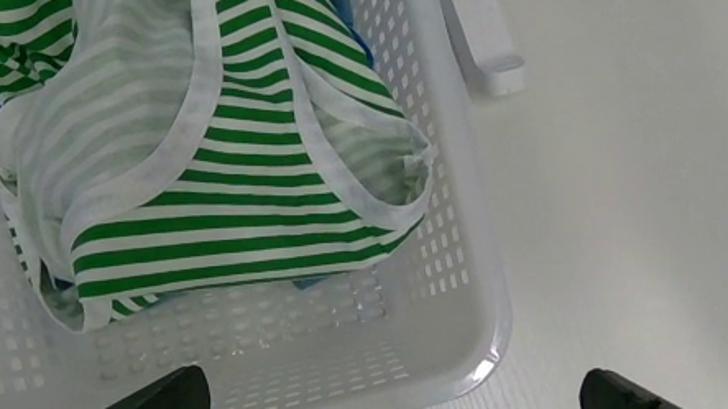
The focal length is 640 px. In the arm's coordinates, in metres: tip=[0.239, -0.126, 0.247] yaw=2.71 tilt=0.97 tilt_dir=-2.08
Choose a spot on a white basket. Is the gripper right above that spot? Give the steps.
White basket: at (319, 365)
Spot straight below the gripper: (366, 372)
Gap right in the image ≈ -0.024 m
Gap up in the image ≈ 0.003 m
Image right, in the arm's axes = (cos(yaw), sin(yaw)) = (cos(2.71), sin(2.71)) = (-0.908, 0.418)
Image up, in the arm's axes = (-sin(yaw), cos(yaw)) = (-0.418, -0.908)
Move = gap right * image right + gap up * image up = -0.024 * (-0.908, 0.418) + 0.003 * (-0.418, -0.908) = (0.021, -0.013) m
Target = tip + move = (0.239, -0.126) + (0.021, -0.013) = (0.260, -0.139) m
Distance to move = sqrt(0.021^2 + (-0.013)^2) = 0.025 m
Lined up (within 0.02 m)? 0.025 >= 0.02, so no
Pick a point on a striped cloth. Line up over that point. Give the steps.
Striped cloth: at (196, 132)
Spot straight below the gripper: (366, 372)
Gap right in the image ≈ -0.071 m
Gap up in the image ≈ 0.093 m
Image right, in the arm's axes = (cos(yaw), sin(yaw)) = (cos(2.71), sin(2.71)) = (-0.908, 0.418)
Image up, in the arm's axes = (-sin(yaw), cos(yaw)) = (-0.418, -0.908)
Move = gap right * image right + gap up * image up = -0.071 * (-0.908, 0.418) + 0.093 * (-0.418, -0.908) = (0.026, -0.114) m
Target = tip + move = (0.239, -0.126) + (0.026, -0.114) = (0.265, -0.240) m
Distance to move = sqrt(0.026^2 + (-0.114)^2) = 0.117 m
Lined up already (within 0.02 m)? 0.117 >= 0.02, so no
